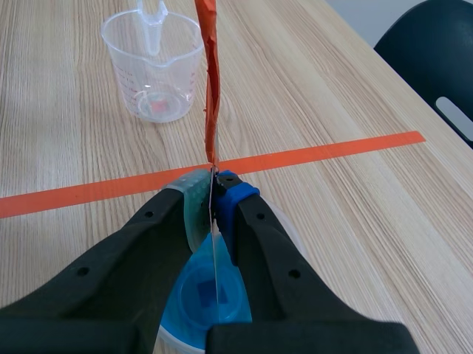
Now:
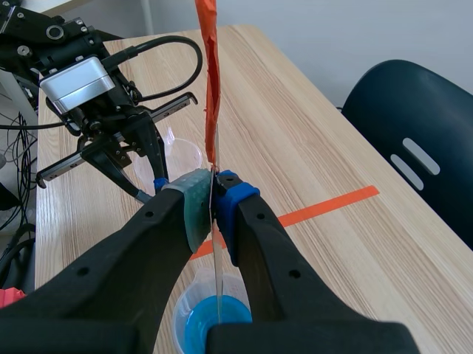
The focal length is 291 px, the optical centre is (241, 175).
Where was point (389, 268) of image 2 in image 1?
[444, 229]
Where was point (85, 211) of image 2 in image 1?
[22, 105]
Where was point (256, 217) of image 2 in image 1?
on the gripper
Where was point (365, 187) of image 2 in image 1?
[408, 132]
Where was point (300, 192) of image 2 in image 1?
[327, 125]
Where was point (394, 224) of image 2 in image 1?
[446, 178]
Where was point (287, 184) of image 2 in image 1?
[310, 113]
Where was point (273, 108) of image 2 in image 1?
[293, 31]
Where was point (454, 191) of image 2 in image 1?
out of view
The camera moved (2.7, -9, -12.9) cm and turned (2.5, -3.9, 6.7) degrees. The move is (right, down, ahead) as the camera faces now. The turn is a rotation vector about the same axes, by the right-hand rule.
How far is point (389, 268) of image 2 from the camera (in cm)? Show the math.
Match in image 1: (444, 229)
Lens distortion: small
Without the rotation = (444, 229) rotated by (-2.5, 3.9, -6.7) degrees = (483, 219)
Disparity in x = 483 − 389 = 94 px
Pixels from centre = 483 − 241 = 242 px
Depth = (focal length × move right − pixels from centre × move ahead) / disparity = (291 × 2.7 − 242 × (-12.9)) / 94 = (785.7 − (-3121.8)) / 94 = 3907.5 / 94 = 41.6 cm
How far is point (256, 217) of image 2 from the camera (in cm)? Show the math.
Match in image 1: it moves with the camera, so can't triangulate
Depth ≈ 8.8 cm
